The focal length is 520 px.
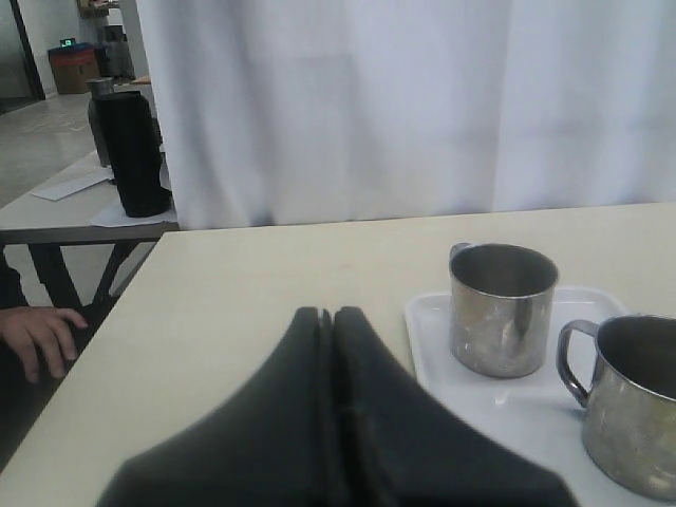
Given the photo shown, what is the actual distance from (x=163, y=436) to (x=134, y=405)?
51mm

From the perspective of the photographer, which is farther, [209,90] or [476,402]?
[209,90]

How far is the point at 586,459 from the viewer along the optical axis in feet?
1.16

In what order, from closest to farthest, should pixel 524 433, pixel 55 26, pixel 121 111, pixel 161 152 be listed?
1. pixel 524 433
2. pixel 121 111
3. pixel 161 152
4. pixel 55 26

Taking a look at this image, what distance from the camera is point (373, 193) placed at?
725 millimetres

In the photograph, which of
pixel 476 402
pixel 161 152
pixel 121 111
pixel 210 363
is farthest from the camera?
pixel 161 152

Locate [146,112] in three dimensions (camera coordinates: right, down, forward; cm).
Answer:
(-28.6, -17.8, 79.1)

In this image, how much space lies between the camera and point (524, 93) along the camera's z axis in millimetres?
649

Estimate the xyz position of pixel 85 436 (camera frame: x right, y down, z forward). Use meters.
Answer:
(-0.195, 0.161, 0.409)

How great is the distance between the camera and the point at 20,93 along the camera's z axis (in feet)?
14.22

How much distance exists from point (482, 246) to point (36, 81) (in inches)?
192.86

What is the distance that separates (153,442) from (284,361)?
363 millimetres

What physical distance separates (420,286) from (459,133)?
0.23 metres

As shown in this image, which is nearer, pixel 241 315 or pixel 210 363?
pixel 210 363

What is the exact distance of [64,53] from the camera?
4523 millimetres

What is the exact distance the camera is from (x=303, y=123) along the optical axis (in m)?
0.67

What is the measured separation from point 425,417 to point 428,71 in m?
0.61

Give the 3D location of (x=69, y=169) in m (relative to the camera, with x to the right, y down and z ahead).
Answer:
(-0.581, -0.132, 1.144)

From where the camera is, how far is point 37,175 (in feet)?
10.09

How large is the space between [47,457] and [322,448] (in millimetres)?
418

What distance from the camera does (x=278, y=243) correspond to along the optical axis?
70.0 centimetres

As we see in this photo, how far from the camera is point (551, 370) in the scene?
43.5cm

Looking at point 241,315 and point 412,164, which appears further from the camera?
point 412,164
